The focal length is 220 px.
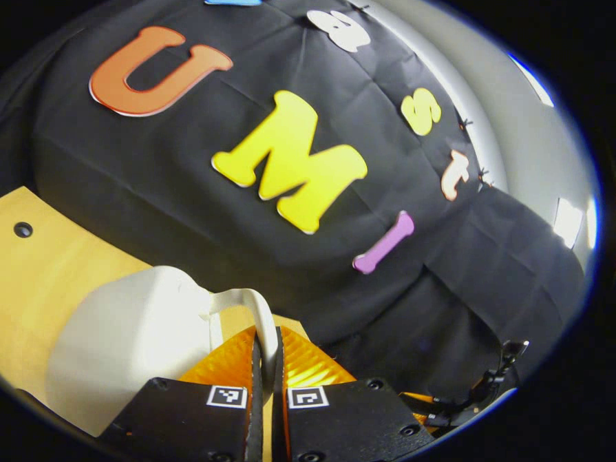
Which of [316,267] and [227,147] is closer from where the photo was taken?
[227,147]

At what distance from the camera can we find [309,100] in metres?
0.399

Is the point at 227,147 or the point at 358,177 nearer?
the point at 227,147

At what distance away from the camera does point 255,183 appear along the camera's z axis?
0.453 metres

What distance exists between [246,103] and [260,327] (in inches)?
17.17

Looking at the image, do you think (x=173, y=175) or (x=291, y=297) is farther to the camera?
(x=291, y=297)

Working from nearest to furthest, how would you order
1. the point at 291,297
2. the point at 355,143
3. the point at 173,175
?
the point at 173,175
the point at 355,143
the point at 291,297

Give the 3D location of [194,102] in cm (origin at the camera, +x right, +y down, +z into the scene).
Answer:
(-20.4, -28.3, 30.7)

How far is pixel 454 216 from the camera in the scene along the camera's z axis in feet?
2.753

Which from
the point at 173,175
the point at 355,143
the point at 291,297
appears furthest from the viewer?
the point at 291,297

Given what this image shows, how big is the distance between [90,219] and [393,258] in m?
0.986

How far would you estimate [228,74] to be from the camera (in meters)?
0.301

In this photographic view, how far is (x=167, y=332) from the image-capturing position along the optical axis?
3.70 inches

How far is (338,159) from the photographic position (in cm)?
50.5

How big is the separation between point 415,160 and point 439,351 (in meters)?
1.069

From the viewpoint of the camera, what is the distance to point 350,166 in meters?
0.531

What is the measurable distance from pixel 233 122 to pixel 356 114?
29.9 cm

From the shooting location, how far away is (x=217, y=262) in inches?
20.06

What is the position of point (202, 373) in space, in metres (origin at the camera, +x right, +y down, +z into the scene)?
(-0.044, 0.073, 0.069)

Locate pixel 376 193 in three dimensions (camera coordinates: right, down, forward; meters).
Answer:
(0.207, -0.125, 0.625)

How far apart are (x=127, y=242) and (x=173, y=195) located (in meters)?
0.179

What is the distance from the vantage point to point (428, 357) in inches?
33.39

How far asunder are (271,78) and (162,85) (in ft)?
0.725
